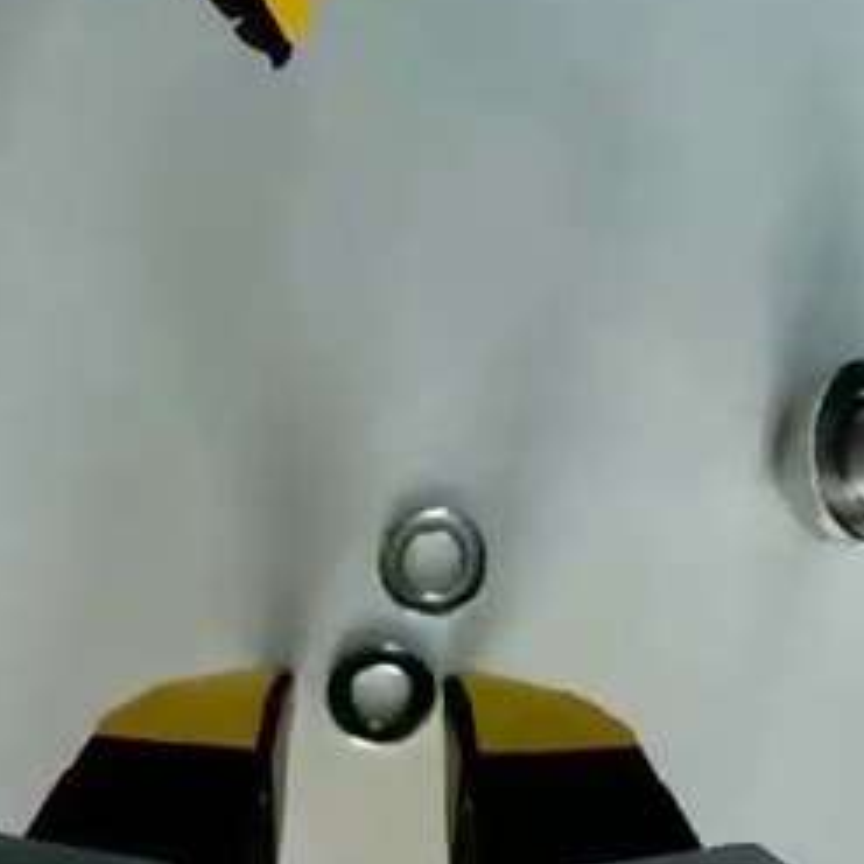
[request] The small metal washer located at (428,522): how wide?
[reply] 1.8 centimeters.
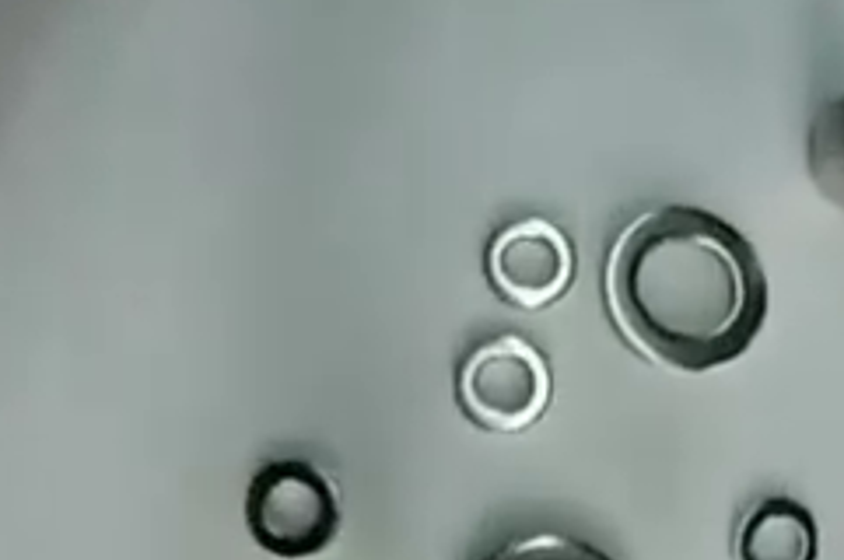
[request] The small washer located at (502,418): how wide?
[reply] 1.8 centimeters.
